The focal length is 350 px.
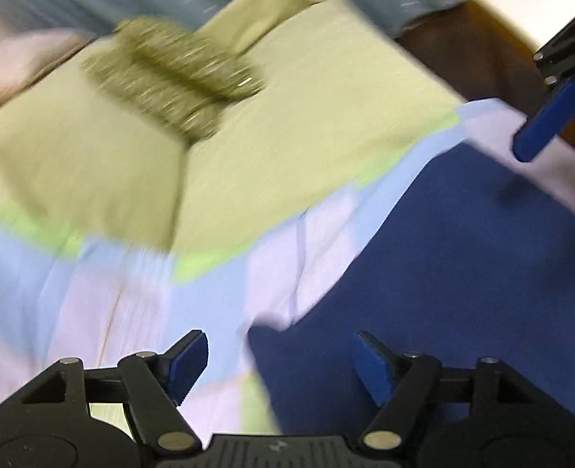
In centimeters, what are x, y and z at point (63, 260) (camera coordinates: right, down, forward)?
(-28.4, 2.9, 38.0)

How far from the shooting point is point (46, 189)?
1.341ft

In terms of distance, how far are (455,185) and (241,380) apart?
0.912ft

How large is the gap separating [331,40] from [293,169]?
0.41m

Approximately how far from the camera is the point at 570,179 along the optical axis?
0.713 feet

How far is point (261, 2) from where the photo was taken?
92.1 cm

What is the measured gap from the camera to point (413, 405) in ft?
0.23

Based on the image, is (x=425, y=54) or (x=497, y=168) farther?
(x=425, y=54)

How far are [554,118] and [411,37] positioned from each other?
129.0 cm

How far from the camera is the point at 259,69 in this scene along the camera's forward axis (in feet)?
2.83

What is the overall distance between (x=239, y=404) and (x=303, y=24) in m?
0.97

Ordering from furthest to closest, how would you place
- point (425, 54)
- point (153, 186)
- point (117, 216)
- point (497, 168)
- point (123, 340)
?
point (425, 54) → point (153, 186) → point (117, 216) → point (123, 340) → point (497, 168)

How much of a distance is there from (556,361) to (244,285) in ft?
1.08

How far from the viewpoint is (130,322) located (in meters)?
0.41

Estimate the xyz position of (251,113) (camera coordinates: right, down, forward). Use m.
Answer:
(-0.077, -0.265, 0.736)

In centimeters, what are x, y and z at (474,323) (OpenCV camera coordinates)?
(12.9, 5.9, 21.1)

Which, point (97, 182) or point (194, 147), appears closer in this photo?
point (97, 182)

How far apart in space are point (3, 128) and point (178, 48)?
0.42 meters

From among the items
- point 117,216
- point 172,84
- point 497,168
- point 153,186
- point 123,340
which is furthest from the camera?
point 172,84

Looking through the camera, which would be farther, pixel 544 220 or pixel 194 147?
pixel 194 147

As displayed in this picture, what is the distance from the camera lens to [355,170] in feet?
1.52

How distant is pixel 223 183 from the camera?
641mm

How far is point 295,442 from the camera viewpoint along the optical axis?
58mm
